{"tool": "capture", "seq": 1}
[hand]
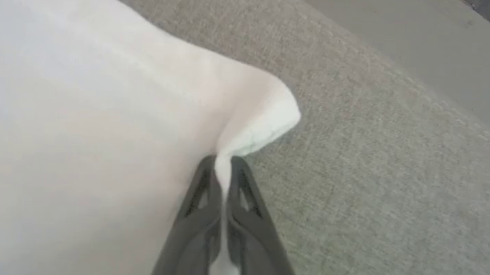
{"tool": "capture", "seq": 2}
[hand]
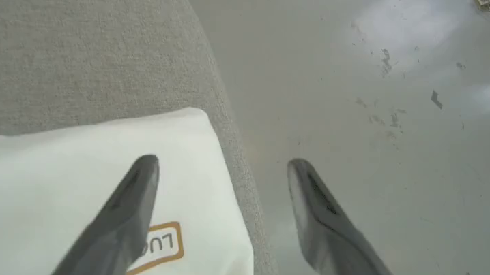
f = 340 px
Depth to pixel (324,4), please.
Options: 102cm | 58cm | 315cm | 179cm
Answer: 102cm
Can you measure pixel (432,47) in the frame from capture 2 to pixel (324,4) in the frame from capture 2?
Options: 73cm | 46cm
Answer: 46cm
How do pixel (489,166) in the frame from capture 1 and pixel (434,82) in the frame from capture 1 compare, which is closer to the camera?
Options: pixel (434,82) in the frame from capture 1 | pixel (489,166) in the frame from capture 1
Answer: pixel (489,166) in the frame from capture 1
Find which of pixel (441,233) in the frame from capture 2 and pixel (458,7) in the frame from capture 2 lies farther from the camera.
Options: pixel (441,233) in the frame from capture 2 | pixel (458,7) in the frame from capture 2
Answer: pixel (458,7) in the frame from capture 2
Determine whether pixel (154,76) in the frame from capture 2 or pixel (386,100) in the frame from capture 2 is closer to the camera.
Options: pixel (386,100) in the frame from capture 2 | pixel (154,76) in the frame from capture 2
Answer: pixel (154,76) in the frame from capture 2
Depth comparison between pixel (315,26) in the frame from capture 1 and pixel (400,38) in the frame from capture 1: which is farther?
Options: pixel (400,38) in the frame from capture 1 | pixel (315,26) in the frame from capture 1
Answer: pixel (400,38) in the frame from capture 1
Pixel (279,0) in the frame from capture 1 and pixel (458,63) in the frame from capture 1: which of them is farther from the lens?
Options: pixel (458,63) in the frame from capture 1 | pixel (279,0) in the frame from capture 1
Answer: pixel (458,63) in the frame from capture 1
